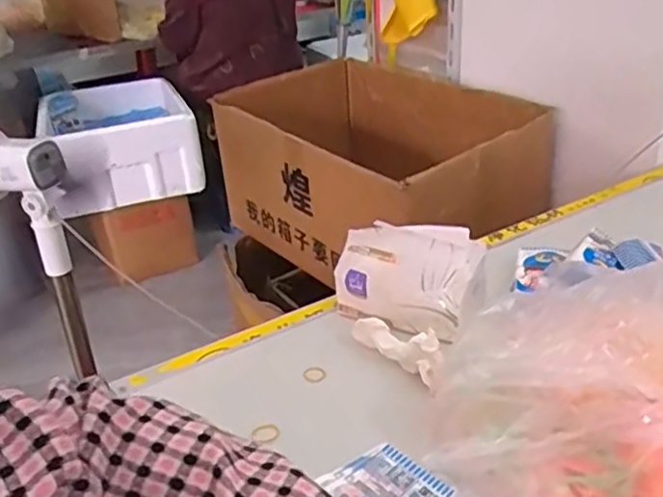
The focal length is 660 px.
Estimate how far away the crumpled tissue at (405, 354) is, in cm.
59.1
